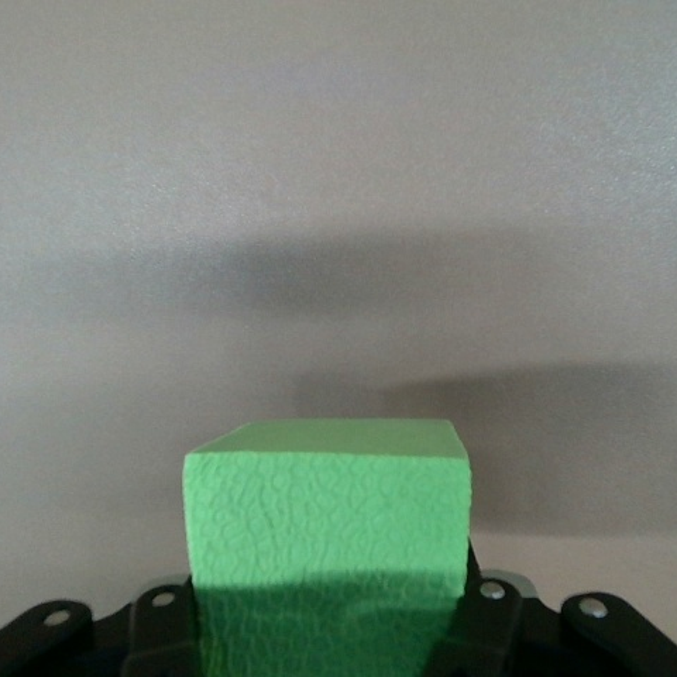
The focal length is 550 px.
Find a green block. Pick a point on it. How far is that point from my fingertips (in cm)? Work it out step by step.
Where the fingertips would meet: pixel (345, 539), depth ≈ 16.4 cm
Green block: pixel (329, 525), depth ≈ 11.2 cm
Forward = object depth − fingertip depth = 11.2 − 16.4 = -5.2 cm
Right of the fingertips ≈ 0.0 cm
Down from the fingertips ≈ -2.2 cm
Total distance = √(forward² + right² + down²) = √((-5.2)² + 0.0² + (-2.2)²) = 5.6 cm
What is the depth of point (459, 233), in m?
0.195
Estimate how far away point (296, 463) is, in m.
0.111
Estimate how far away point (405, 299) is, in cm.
20.5
